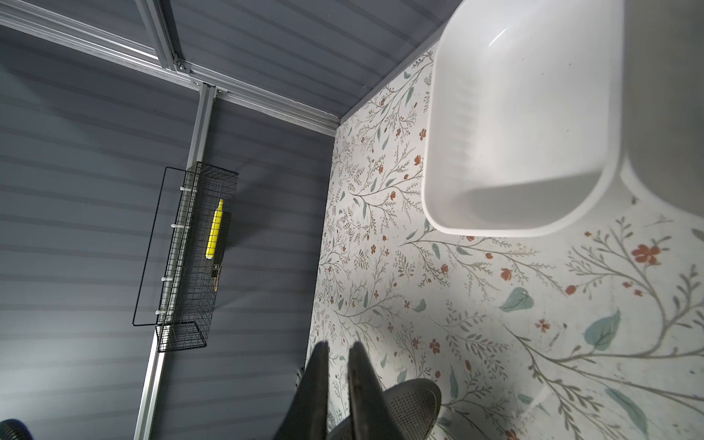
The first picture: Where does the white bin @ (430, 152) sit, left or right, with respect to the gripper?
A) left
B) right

B)

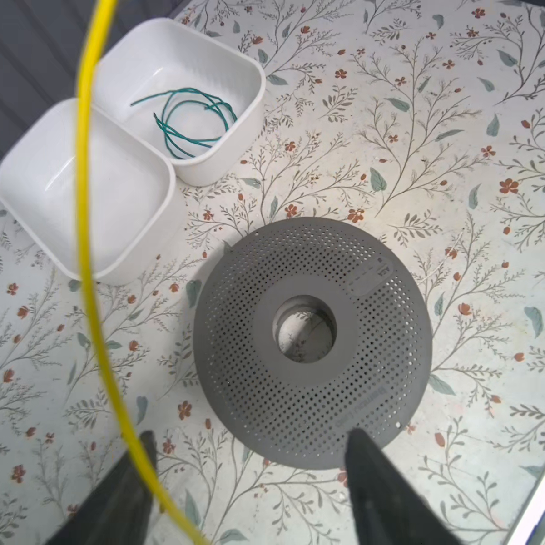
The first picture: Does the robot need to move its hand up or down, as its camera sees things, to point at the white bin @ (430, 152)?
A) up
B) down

A)

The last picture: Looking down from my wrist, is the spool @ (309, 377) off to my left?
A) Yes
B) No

B)

